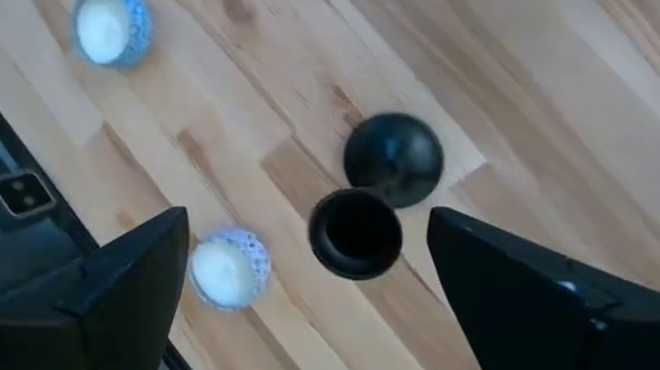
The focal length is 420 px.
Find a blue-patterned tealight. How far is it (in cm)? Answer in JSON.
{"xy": [110, 14], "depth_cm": 32.7}
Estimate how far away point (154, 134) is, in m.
0.37
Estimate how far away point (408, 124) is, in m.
0.29
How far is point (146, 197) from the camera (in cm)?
37.9
